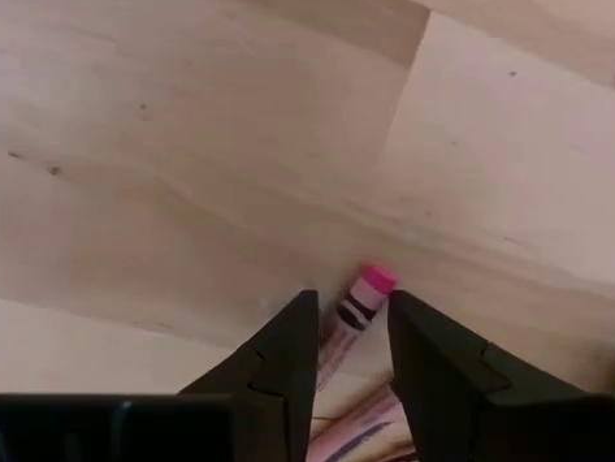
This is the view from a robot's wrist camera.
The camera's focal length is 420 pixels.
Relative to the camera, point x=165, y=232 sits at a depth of 0.098 m.
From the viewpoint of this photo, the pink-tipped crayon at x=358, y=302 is 0.108 m away.
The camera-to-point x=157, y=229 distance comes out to 0.098 m.
